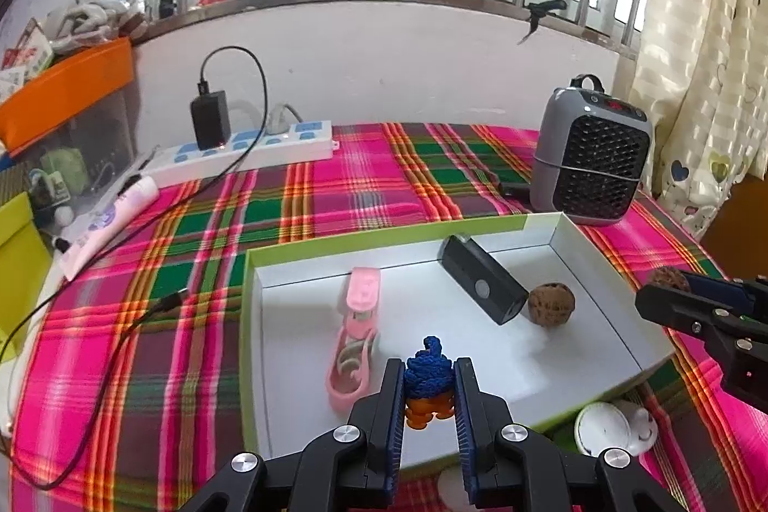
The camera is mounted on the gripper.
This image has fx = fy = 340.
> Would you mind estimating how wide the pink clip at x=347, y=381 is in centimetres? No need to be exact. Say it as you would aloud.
Two centimetres
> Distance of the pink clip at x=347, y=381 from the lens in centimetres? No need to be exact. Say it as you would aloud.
Sixteen centimetres
